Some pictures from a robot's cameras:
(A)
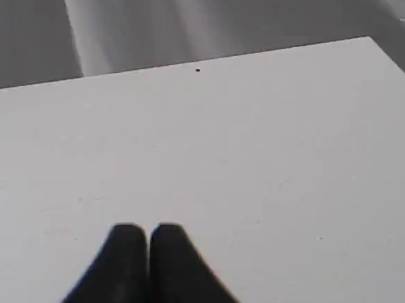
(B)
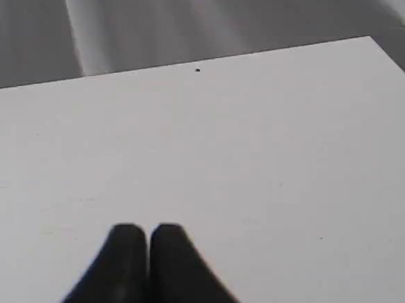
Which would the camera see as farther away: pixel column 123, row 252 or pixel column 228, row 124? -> pixel column 228, row 124
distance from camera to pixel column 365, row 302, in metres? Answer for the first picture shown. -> 0.318
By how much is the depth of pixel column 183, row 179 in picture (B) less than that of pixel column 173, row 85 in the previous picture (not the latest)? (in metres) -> 0.109
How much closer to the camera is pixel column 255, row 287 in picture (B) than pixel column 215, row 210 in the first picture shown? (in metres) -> 0.054
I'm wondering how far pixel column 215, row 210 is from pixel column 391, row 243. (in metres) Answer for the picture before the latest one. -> 0.100
